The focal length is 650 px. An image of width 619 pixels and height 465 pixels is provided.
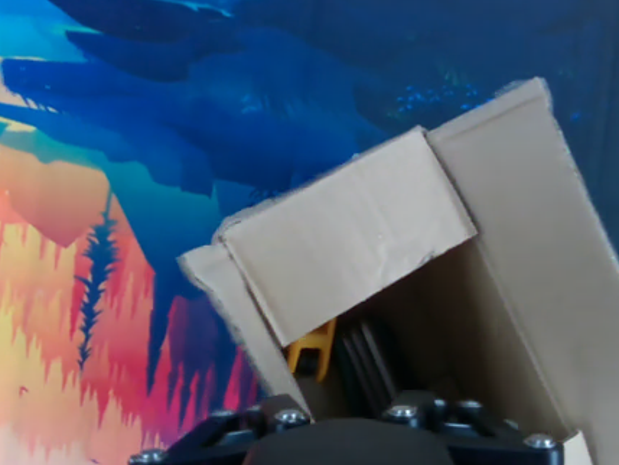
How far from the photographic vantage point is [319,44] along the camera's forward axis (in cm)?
44.4

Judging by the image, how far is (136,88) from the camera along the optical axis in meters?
0.424

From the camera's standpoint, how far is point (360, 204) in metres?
0.290

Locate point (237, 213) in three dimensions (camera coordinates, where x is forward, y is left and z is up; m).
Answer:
(0.430, 0.047, 0.013)

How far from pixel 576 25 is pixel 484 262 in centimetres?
26.8

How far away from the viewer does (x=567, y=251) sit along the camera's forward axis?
269mm

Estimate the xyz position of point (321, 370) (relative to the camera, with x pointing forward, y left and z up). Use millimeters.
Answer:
(407, -7, -86)

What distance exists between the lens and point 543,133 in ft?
0.858

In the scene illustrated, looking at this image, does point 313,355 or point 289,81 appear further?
point 289,81

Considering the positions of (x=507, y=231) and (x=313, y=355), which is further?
(x=313, y=355)

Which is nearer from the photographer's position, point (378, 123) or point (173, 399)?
point (173, 399)

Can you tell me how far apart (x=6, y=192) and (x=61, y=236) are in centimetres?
4.1

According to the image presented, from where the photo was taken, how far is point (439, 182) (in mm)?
293

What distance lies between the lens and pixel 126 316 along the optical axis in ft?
1.368

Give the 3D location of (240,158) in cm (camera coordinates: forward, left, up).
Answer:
(43.2, 4.5, 4.9)

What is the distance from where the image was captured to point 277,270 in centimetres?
28.2

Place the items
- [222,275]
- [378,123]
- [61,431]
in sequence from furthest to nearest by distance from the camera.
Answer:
[378,123]
[61,431]
[222,275]

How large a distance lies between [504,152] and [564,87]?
9.15 inches

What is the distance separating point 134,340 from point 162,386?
0.034 m

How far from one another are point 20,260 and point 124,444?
0.423ft

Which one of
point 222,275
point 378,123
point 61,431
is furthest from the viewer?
point 378,123

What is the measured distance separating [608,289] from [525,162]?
63 millimetres

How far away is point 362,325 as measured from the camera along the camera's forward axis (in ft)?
1.370
